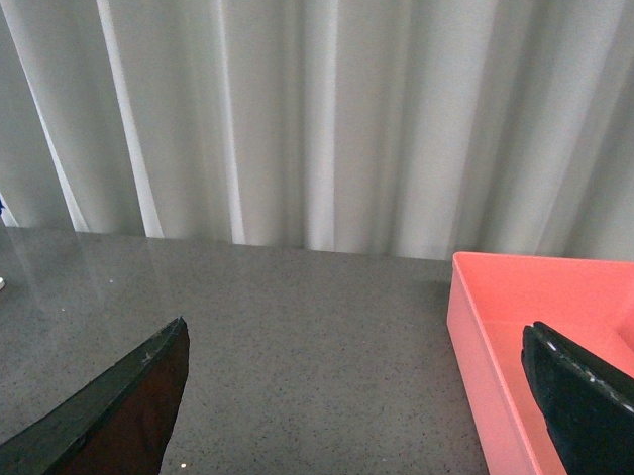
How far away does the spot at (x=476, y=229) sit from the point where this was shot? Roughly is fine. 28 inches.
between the salmon-pink bin seen at (x=477, y=347) and the spot at (x=169, y=40) which is further from camera The spot at (x=169, y=40).
What depth would a depth sensor at the camera report for the spot at (x=156, y=50)? Roughly is fine. 23 inches.
